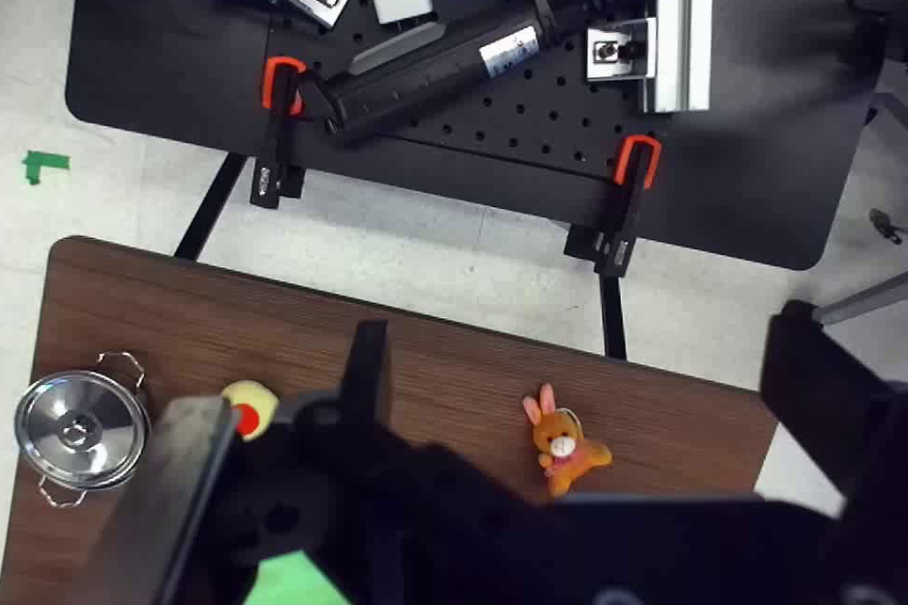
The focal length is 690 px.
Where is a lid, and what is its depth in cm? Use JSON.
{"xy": [81, 415], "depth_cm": 52.4}
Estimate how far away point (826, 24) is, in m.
0.530
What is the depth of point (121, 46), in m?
0.516
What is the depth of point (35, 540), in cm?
59.0
